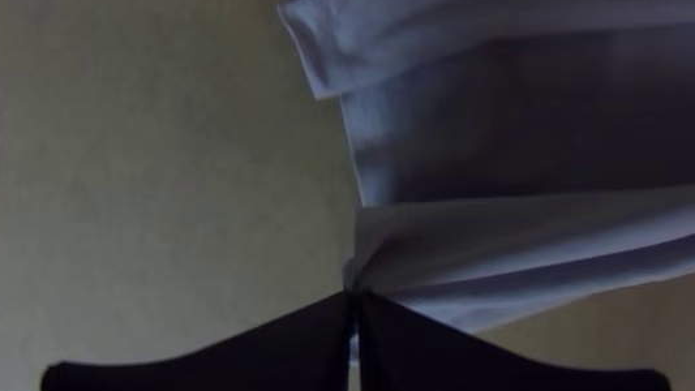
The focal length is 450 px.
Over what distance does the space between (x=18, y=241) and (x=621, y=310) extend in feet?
1.128

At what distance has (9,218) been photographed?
198mm

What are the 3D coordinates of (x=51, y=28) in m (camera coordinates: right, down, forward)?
(-0.156, -0.087, 0.187)

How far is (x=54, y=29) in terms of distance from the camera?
0.616 feet

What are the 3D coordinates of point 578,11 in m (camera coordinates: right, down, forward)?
(0.120, -0.095, 0.198)

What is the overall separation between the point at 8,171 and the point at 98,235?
6.9cm

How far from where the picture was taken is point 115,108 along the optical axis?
19.6 centimetres

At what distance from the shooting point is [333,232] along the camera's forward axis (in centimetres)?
20.7

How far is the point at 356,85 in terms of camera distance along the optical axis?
199 millimetres

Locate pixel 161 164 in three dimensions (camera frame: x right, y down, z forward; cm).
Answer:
(-8.8, -1.4, 20.0)

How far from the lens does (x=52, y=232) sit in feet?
0.658

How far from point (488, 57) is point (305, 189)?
107mm

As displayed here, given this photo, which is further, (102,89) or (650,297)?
(650,297)

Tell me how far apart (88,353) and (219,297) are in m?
0.089

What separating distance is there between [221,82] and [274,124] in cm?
3.2

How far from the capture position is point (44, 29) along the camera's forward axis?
0.615 ft

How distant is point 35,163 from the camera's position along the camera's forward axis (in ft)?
0.644

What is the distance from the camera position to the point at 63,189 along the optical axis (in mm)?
199

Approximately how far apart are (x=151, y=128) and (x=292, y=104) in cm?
6.9
